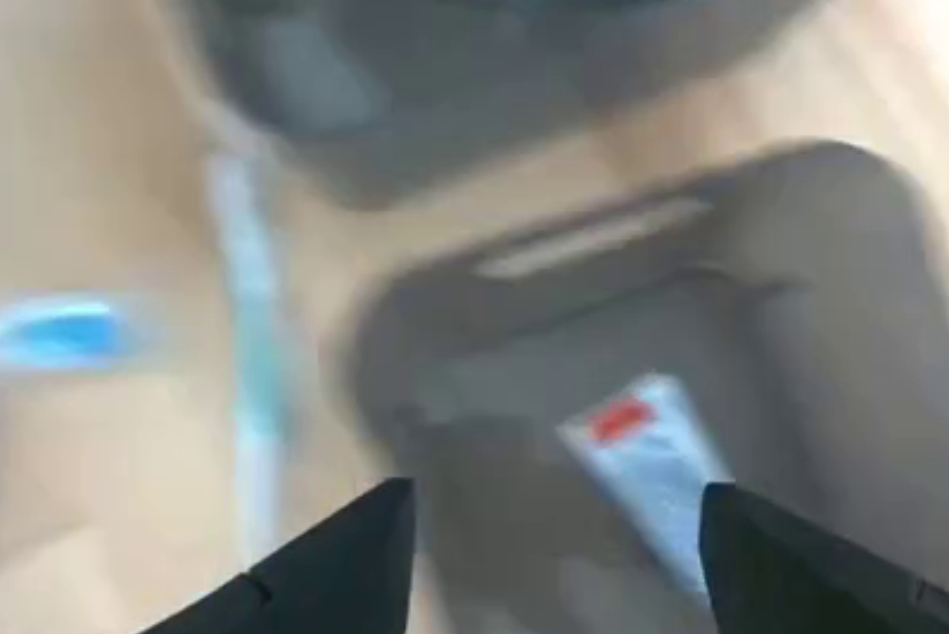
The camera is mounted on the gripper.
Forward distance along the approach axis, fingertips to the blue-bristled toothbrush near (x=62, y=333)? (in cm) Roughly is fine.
I'd say 13 centimetres.
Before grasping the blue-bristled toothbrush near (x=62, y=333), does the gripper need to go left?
Yes
